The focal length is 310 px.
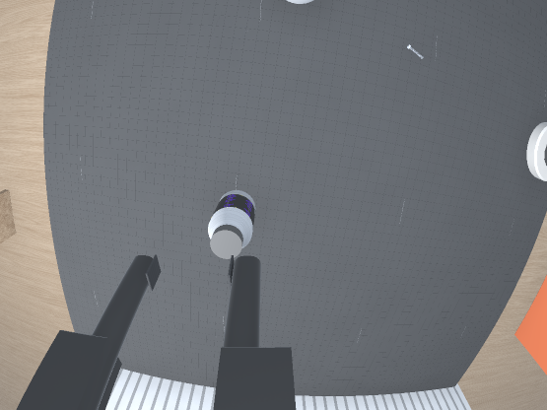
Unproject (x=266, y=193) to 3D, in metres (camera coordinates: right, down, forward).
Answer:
(-0.008, -0.013, 0.366)

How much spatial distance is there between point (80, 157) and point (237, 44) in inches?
9.60

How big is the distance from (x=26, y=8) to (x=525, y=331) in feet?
9.845

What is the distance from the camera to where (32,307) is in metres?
1.282

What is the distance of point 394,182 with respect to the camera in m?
0.362

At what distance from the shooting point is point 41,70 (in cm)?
89.2

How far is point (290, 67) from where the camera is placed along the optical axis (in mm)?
316

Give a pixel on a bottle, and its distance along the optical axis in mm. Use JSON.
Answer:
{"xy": [232, 224], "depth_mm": 289}

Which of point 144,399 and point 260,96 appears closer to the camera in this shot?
point 260,96

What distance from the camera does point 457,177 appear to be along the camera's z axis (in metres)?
0.359

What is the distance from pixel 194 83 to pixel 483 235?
0.448 m

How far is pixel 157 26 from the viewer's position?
29.6 cm

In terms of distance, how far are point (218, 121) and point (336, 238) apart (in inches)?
8.00

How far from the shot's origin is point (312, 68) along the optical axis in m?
0.317

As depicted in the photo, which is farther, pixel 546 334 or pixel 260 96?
pixel 546 334

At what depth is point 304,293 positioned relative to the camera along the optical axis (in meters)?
0.415

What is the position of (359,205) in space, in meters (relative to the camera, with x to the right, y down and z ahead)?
(0.106, 0.001, 0.372)

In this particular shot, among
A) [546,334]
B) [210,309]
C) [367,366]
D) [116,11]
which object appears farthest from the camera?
[546,334]
